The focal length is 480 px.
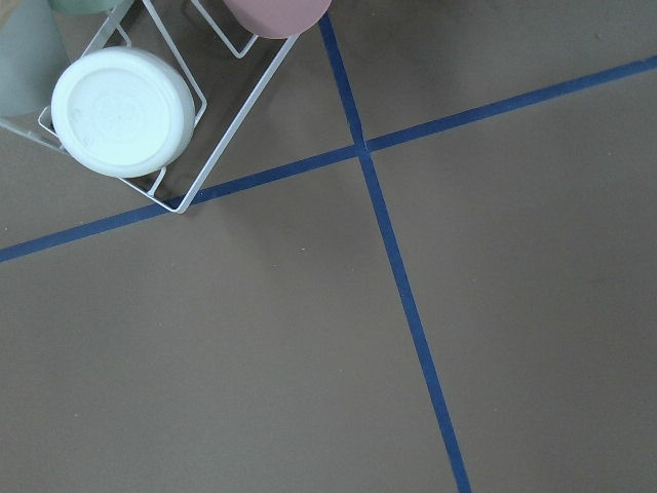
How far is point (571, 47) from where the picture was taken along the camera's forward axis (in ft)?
1.24

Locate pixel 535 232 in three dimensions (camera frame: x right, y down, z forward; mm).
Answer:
(162, -13, 376)

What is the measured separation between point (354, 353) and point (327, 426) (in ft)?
0.20

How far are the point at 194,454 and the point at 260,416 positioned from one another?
5.9 centimetres

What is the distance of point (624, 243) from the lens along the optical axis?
37.6cm

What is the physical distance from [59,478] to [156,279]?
0.17m

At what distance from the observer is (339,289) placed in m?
0.38

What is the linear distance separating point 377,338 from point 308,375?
6.1 centimetres

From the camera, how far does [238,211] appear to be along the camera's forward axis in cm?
37.7

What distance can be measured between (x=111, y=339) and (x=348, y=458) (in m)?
0.21

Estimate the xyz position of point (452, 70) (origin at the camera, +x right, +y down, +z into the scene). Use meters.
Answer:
(0.098, -0.142, 0.378)

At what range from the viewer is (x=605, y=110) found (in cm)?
37.7

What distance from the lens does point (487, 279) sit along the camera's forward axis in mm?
376

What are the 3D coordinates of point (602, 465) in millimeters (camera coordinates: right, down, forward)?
(214, 170, 373)

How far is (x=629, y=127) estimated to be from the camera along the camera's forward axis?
377 millimetres

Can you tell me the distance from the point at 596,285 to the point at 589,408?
97 millimetres

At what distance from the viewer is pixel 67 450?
374mm

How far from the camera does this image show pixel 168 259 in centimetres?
37.7
